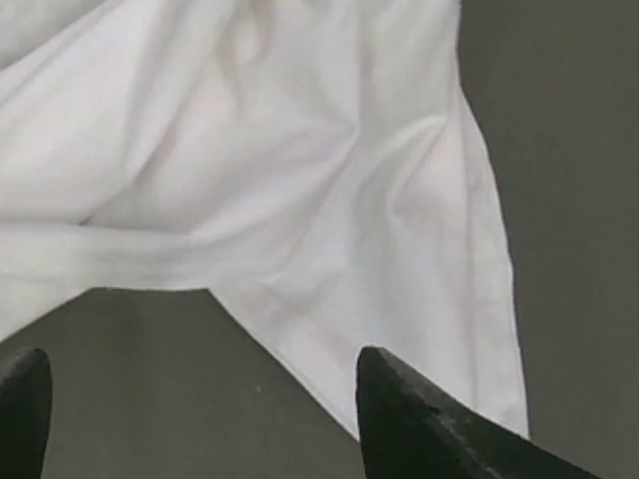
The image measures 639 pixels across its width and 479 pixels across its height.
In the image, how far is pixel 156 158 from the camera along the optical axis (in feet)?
0.977

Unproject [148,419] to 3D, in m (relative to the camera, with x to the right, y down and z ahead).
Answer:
(-0.071, 0.076, 0.310)

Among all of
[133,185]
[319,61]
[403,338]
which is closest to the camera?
[319,61]

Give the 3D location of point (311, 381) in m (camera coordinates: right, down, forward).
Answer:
(-0.004, 0.060, 0.323)

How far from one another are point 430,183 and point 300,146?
74 millimetres

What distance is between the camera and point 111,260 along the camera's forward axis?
0.272 meters

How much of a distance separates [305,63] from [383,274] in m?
0.104

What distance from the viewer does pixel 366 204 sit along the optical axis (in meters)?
0.336

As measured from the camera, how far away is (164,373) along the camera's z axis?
1.030 feet

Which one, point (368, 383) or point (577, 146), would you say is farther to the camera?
point (577, 146)

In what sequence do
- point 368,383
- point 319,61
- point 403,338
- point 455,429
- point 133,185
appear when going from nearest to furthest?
point 455,429 < point 368,383 < point 319,61 < point 133,185 < point 403,338

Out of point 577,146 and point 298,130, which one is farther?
point 577,146

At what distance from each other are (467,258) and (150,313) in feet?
0.452

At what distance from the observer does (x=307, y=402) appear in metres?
0.323

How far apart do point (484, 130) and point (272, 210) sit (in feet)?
0.410

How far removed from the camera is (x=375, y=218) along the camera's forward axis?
1.099ft

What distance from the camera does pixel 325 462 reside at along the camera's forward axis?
321 mm

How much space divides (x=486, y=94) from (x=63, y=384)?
226 mm

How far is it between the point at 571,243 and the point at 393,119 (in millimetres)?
105

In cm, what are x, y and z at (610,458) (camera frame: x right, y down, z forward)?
(12.4, 9.5, 34.2)

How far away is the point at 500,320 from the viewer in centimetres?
34.1

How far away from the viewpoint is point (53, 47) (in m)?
0.294

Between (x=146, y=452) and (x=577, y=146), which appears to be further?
(x=577, y=146)
